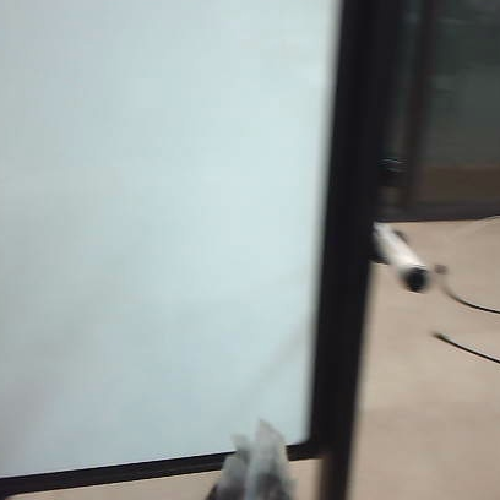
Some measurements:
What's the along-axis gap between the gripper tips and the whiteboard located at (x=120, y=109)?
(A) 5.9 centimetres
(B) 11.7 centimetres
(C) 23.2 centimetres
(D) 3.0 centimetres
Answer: C
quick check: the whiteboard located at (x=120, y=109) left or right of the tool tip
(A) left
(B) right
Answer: A
